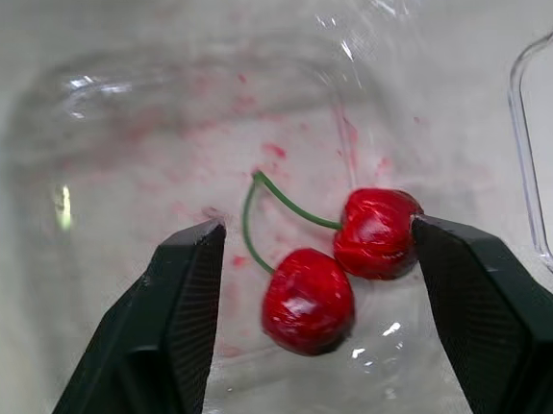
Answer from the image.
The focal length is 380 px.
Of the spot at 429,233 and the spot at 213,215, the lower depth value goes to the spot at 429,233.
The z-distance from the camera to the spot at 267,232 is 133 mm.
The distance from the camera to the spot at 86,286 is 124 mm.
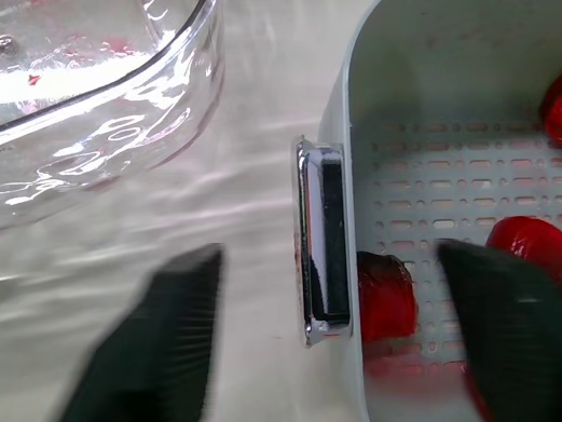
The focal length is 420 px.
The z-distance from the camera to the spot at 43,311 is 142 mm.
The distance from the camera to the spot at 262,339 is 141 mm.
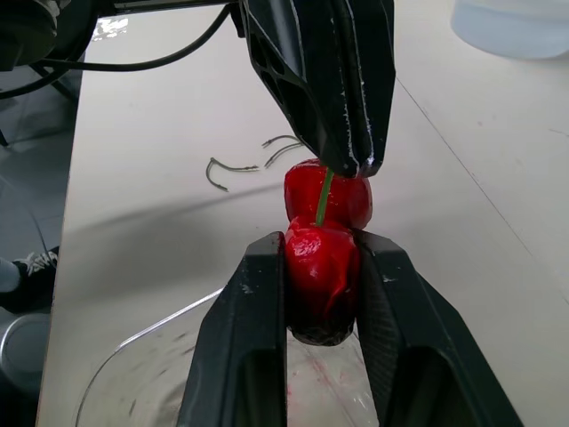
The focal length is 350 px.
The z-distance from the camera to the spot at 81,197 is 338 mm.
The distance from the camera to the spot at 528,265 is 271 mm.
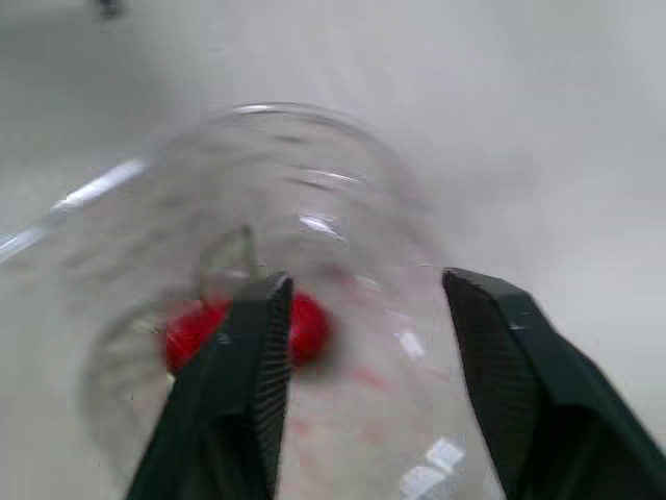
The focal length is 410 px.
The z-distance from the camera to the spot at 426,463 is 164 mm.
The distance from the camera to the spot at 332,222 is 178 mm.
